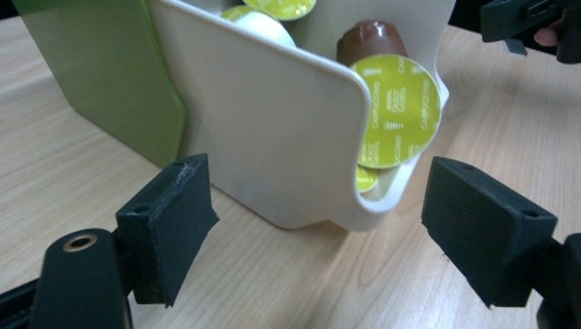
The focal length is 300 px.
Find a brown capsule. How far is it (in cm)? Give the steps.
Pixel: (373, 37)
Edges: (338, 46), (399, 36)
Apparent span = √((399 - 338)² + (46 - 36)²) = 62 px
Actual span ≈ 3.7 cm
Distance from the camera = focal length · actual span / apparent span = 300 · 3.7 / 62 = 17.9 cm
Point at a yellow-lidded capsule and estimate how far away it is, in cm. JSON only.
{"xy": [398, 114], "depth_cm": 14.0}
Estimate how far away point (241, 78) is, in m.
0.12
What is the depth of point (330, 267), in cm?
16.4
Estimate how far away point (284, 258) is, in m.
0.17
